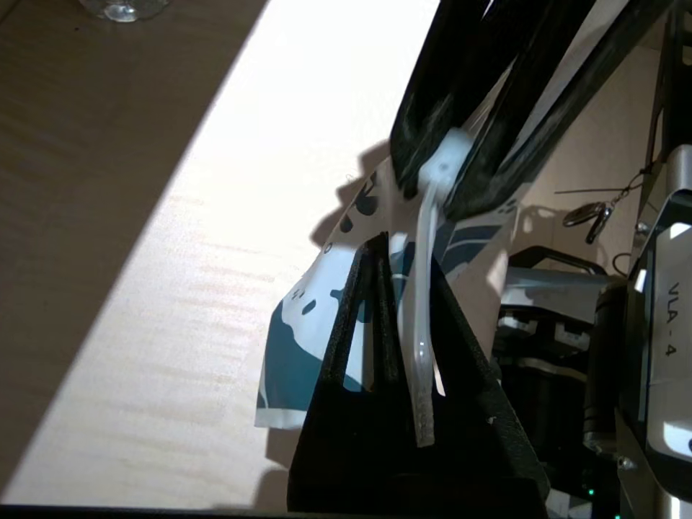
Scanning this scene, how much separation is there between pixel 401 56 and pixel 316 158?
0.104 meters

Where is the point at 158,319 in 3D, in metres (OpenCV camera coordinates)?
(-0.096, 0.031, 0.241)

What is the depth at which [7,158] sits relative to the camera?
269 millimetres

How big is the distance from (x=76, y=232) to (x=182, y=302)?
0.238 ft

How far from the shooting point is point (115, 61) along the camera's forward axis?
11.87 inches

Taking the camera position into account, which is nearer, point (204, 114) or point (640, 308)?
point (204, 114)

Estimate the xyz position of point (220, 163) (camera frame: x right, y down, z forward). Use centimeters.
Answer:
(-7.4, -5.7, 27.9)

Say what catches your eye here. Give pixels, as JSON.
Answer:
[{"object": "bag", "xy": [294, 338]}, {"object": "white comb", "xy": [422, 324]}]

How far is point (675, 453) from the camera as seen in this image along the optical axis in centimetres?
33.3

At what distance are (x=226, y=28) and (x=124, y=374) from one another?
234 mm

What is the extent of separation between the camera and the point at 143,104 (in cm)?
29.0

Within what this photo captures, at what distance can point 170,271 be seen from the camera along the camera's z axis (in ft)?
0.824

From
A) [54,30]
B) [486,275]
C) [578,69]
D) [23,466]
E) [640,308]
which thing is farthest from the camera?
[640,308]

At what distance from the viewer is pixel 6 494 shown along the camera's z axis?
8.07 inches

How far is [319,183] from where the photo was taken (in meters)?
0.280

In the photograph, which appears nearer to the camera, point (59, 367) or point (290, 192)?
point (59, 367)

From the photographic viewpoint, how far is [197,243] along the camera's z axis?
25.9 cm
